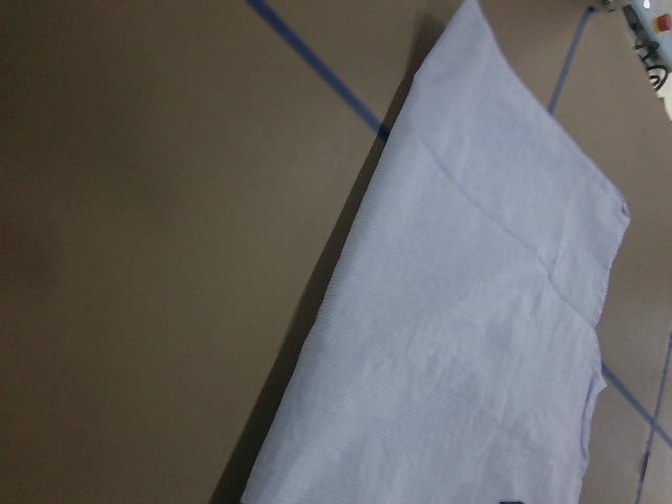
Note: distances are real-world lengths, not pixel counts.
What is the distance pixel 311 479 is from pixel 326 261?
13.5 centimetres

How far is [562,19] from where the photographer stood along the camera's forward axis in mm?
514

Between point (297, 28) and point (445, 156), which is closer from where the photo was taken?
point (297, 28)

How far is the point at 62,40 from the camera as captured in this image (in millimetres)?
230

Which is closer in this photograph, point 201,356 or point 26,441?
point 26,441

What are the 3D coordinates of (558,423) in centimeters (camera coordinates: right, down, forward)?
(21.7, 16.6, 47.8)

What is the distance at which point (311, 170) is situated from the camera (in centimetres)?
31.3

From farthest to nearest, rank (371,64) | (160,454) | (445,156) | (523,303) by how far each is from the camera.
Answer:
(523,303) > (445,156) > (371,64) > (160,454)

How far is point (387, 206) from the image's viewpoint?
1.135 ft

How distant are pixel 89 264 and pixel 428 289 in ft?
0.77

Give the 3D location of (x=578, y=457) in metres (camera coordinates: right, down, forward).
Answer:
(0.250, 0.209, 0.503)

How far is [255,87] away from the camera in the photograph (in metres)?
0.29

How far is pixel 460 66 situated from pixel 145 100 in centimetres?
25.4

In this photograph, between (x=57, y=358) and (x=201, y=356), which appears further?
(x=201, y=356)

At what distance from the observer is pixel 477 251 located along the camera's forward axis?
15.82 inches

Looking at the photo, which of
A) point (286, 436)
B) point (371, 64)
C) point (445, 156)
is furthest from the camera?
point (445, 156)

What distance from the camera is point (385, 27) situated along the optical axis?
359mm

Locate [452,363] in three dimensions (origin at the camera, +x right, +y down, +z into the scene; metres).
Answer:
(0.091, 0.086, 0.387)

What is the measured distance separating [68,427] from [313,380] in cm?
13.6

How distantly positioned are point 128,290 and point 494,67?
34.4 cm

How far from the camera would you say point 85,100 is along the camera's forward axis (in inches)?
9.26

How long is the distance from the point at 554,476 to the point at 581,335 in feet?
0.46

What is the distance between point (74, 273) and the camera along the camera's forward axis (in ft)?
0.75
